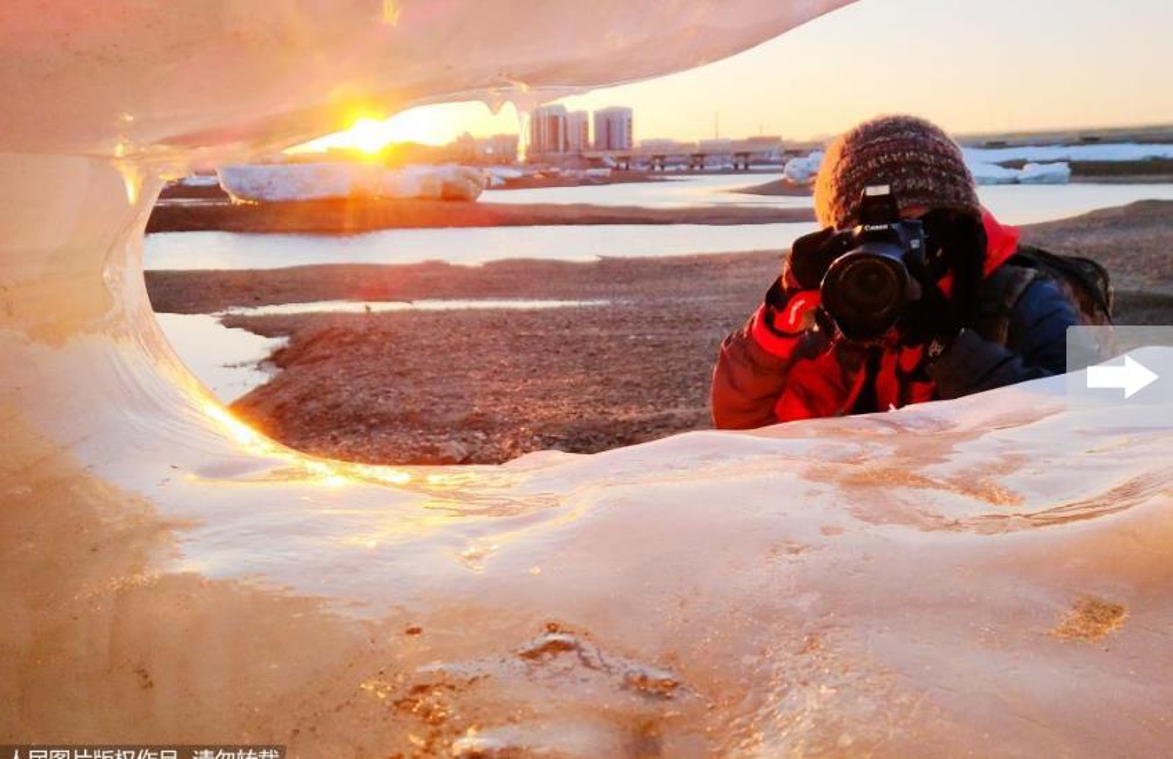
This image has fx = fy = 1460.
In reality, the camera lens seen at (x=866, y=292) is 0.10 metres wide.
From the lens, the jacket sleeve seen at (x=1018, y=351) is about 1.81 metres away.
